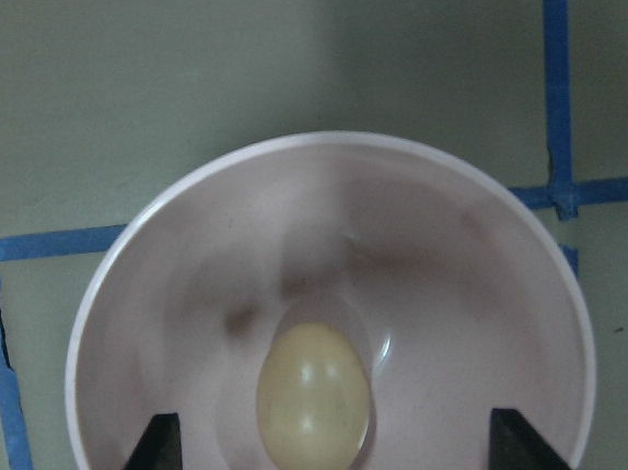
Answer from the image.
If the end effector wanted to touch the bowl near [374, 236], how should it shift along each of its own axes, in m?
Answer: right by 0.020, then up by 0.056, then forward by 0.042
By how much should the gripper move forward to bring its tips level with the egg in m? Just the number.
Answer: 0.018
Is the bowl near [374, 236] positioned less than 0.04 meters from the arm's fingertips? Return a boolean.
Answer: False
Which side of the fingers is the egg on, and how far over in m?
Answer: left by 0.005
